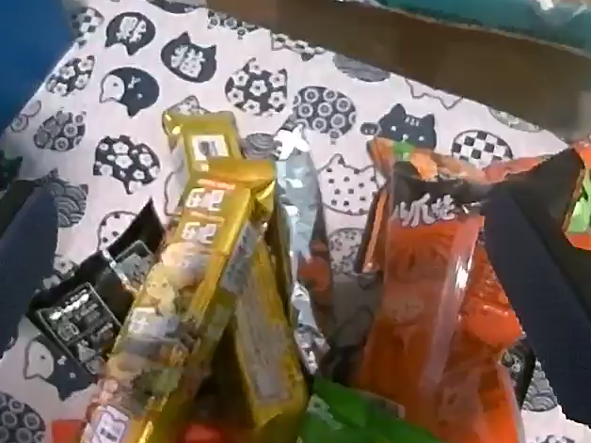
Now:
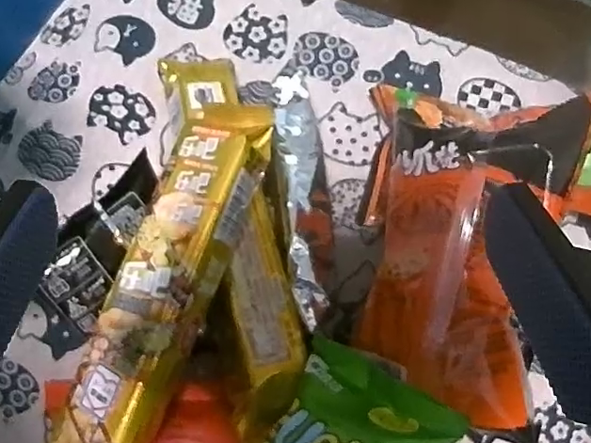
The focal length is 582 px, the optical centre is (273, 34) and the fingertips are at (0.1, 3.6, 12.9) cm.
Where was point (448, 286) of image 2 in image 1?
[444, 330]
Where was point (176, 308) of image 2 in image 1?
[184, 352]
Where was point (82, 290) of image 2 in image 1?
[91, 333]
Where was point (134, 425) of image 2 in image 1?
out of view
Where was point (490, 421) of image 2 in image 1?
out of view
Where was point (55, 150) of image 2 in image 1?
[61, 198]
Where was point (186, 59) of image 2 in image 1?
[189, 111]
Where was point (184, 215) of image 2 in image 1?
[191, 264]
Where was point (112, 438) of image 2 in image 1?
out of view
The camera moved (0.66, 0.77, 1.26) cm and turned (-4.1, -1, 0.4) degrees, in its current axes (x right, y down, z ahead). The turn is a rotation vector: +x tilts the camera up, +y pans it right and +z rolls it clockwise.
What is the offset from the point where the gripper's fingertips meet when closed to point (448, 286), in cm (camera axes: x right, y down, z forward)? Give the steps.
Same point in image 1: (444, 330)
Lens distortion: too large to triangulate
Estimated depth ~ 20.4 cm
Right of the camera ~ 6.8 cm
Down from the camera ~ 9.8 cm
Offset = (right, down, depth) - fingertips = (6.8, 9.8, 20.4) - (0.1, 3.6, 12.9) = (6.7, 6.2, 7.5) cm
Is that point where the fingertips would close? no
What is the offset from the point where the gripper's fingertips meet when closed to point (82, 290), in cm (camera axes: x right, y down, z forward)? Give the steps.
Same point in image 1: (91, 333)
Lens distortion: too large to triangulate
Estimated depth ~ 24.0 cm
Right of the camera ~ -8.8 cm
Down from the camera ~ 11.8 cm
Offset = (right, down, depth) - fingertips = (-8.8, 11.8, 24.0) - (0.1, 3.6, 12.9) = (-8.9, 8.2, 11.1) cm
Is that point where the fingertips would close? no
